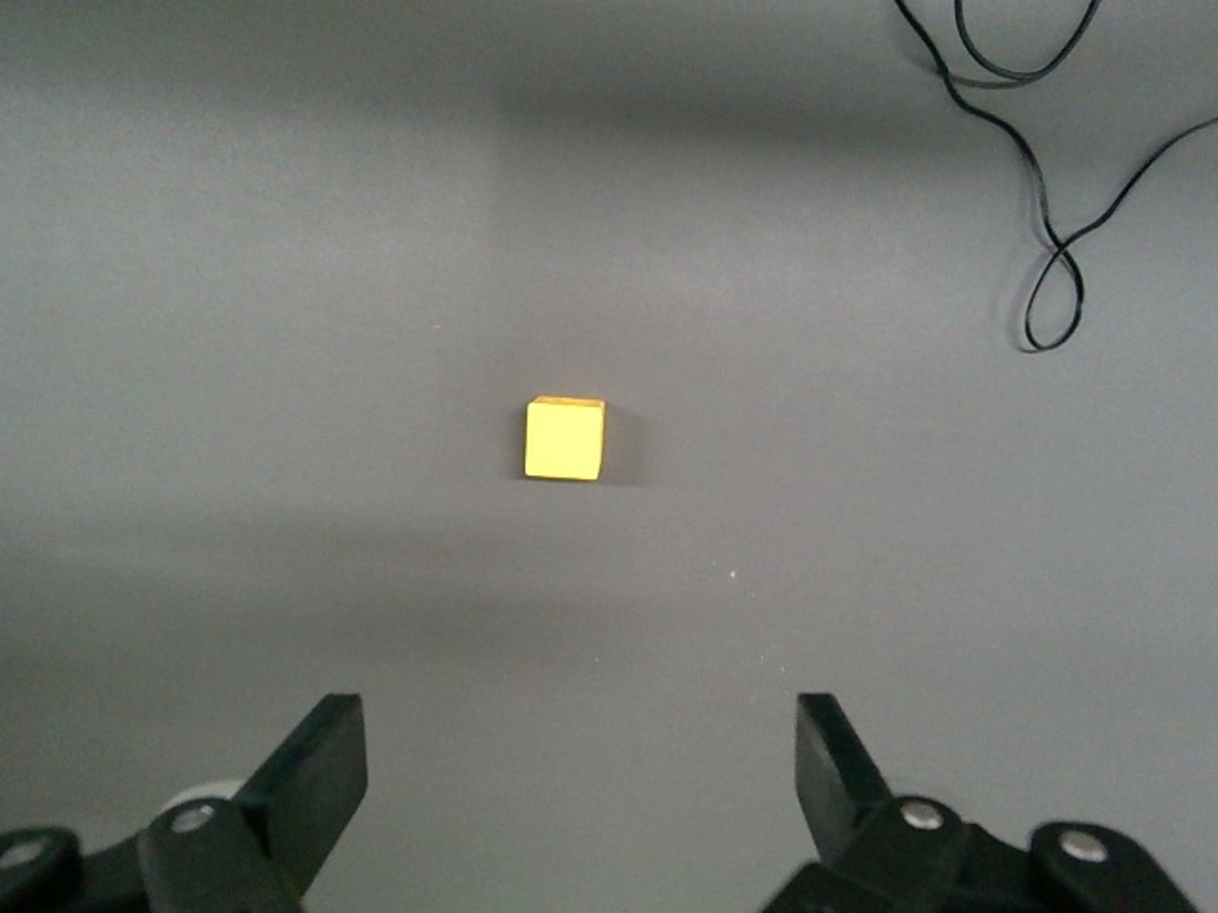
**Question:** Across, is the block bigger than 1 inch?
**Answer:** yep

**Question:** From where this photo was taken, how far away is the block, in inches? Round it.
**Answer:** 20 inches

